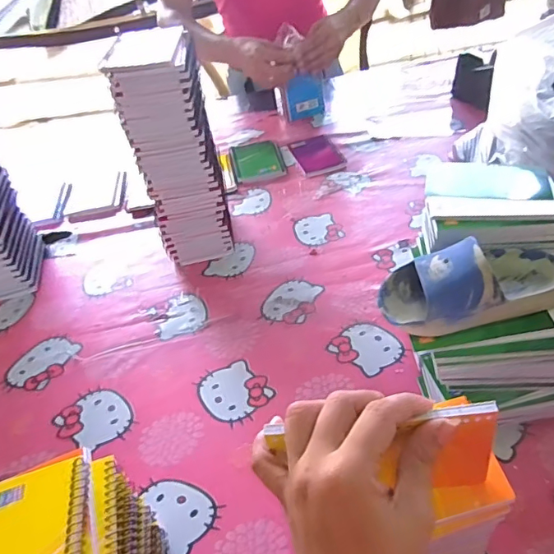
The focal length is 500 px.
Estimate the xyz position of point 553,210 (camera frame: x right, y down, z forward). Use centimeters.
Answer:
(27.8, -6.7, 47.2)

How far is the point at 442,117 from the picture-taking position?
1.134m

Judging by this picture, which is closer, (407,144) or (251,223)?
(251,223)

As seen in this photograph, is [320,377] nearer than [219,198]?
Yes

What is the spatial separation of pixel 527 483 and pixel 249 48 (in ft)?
3.019

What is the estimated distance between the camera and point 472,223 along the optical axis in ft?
1.597

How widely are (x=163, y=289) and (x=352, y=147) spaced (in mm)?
478

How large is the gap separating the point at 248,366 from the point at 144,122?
32.9 cm

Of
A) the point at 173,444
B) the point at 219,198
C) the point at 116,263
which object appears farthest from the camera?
the point at 116,263

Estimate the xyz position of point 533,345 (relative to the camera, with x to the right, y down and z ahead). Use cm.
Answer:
(23.2, 6.2, 42.5)

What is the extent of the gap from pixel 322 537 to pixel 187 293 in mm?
526

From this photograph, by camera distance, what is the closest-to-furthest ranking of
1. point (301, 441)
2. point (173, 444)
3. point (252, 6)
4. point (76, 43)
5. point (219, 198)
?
point (301, 441) < point (173, 444) < point (219, 198) < point (252, 6) < point (76, 43)

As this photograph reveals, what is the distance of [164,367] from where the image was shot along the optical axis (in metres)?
0.627

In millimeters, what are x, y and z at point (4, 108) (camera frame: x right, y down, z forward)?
(-988, -621, 1995)

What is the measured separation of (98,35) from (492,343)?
174.7 cm

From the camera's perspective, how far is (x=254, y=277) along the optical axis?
0.724m

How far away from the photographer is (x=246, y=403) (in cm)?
56.5

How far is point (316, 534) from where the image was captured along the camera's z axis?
0.233 meters

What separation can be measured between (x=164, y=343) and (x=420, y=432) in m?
0.455

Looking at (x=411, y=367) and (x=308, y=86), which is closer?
(x=411, y=367)

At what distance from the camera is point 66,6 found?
1.691 metres

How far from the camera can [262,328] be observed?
2.127 ft

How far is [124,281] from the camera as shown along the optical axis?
2.516 ft
